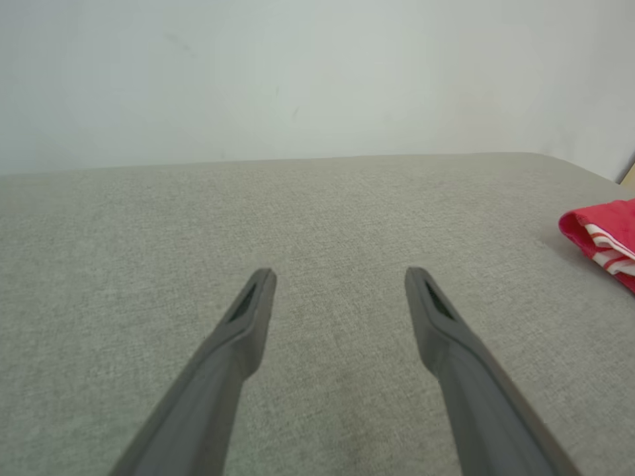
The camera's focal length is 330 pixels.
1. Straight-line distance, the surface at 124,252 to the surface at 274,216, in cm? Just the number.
9.4
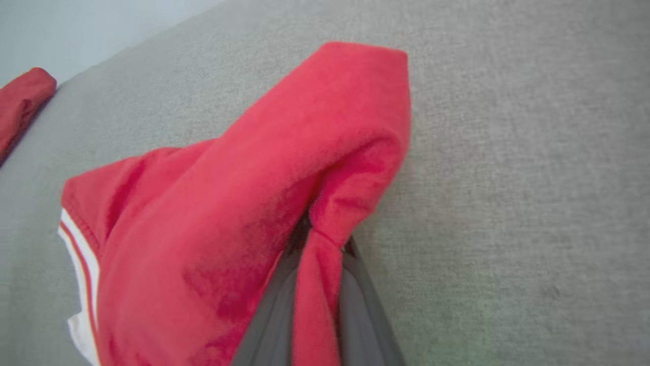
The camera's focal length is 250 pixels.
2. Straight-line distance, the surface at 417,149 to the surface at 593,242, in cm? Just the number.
7.5
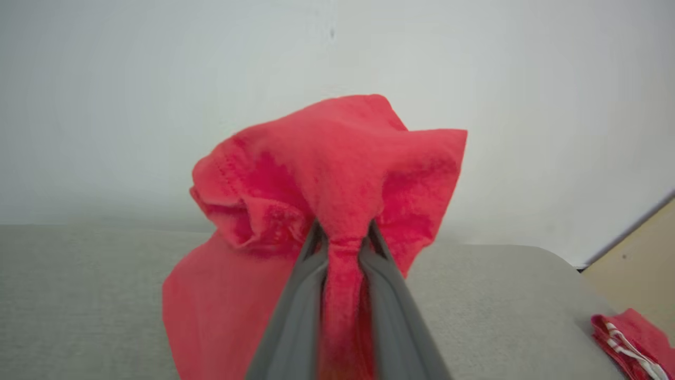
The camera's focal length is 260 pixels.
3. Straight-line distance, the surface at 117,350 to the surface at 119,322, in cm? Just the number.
2.4
